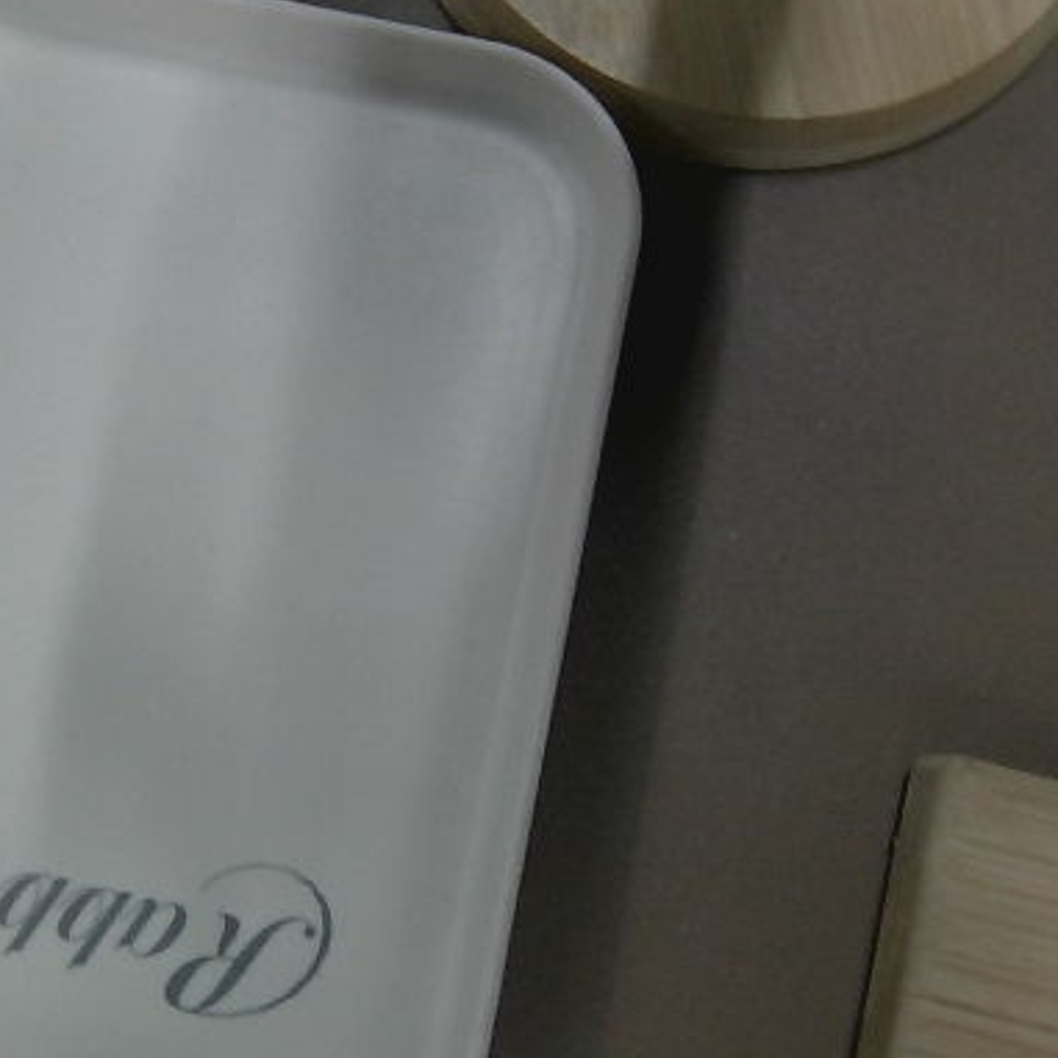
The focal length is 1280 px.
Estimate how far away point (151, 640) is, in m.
0.23
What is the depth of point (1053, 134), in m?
0.25
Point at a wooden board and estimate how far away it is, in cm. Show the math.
Location: (767, 34)
Opposite edges: (484, 34), (1053, 34)
Size in pixels = 1053 - 484 = 569 px
Real size ≈ 11.0 cm
Distance from the camera = focal length × real size / size in pixels = 1280 × 11.0 / 569 = 24.7 cm
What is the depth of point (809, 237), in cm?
24.9
